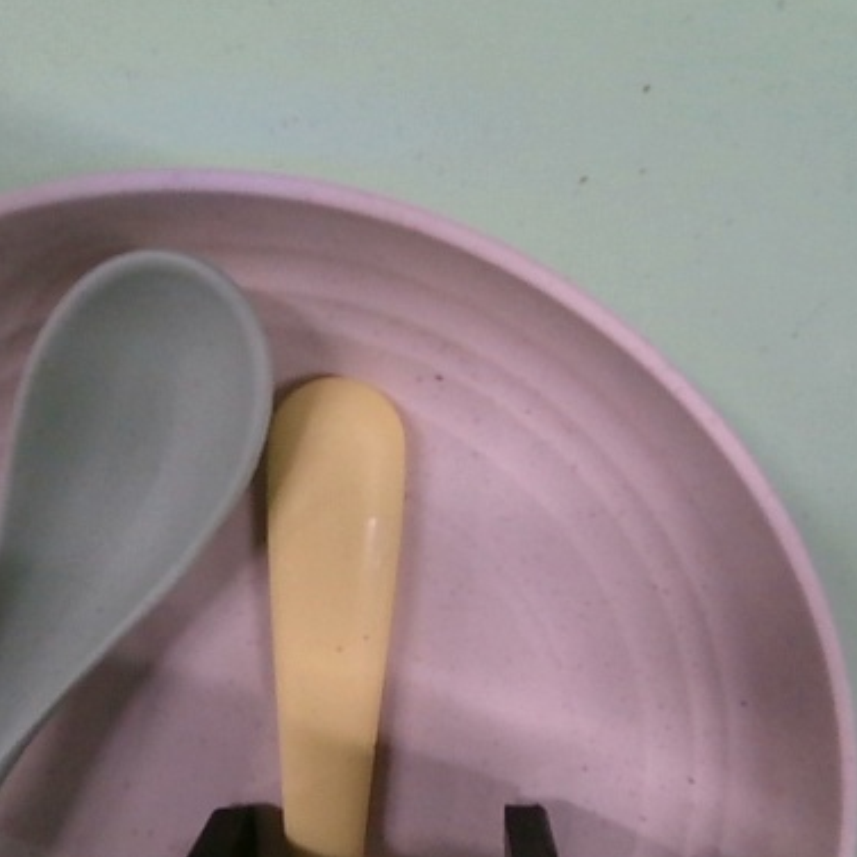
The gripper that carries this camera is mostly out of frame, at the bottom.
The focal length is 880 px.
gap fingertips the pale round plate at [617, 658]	6 cm
